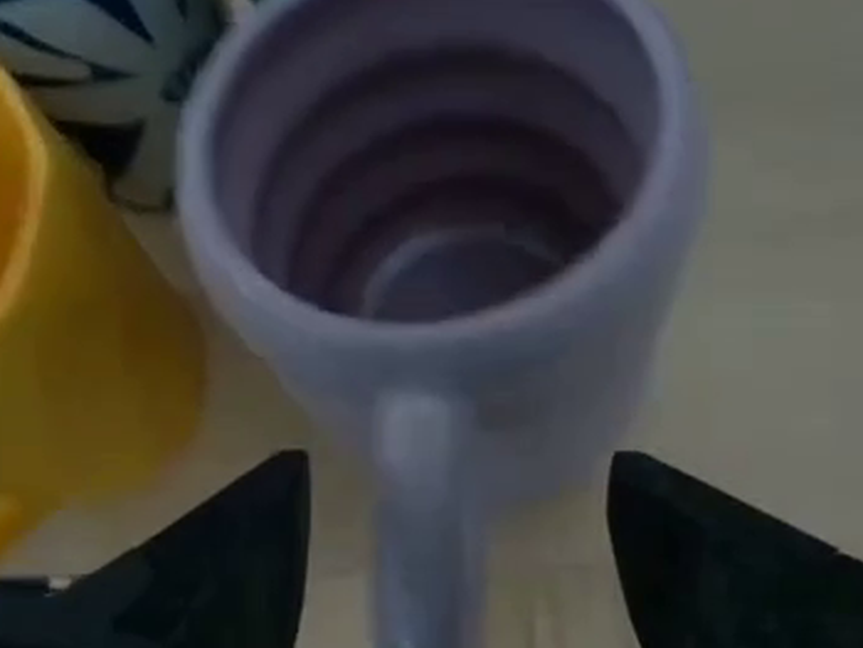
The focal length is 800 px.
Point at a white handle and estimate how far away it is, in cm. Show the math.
Pixel: (427, 595)
Opposite edges: (376, 564), (484, 566)
Size in pixels = sqrt((484 - 376)^2 + (566 - 564)^2) = 108 px
Actual size: about 1.5 cm
Depth = focal length * actual size / size in pixels = 800 * 1.5 / 108 = 11.1 cm
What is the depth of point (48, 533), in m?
0.216
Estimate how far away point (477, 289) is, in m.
0.188
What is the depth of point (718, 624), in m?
0.079
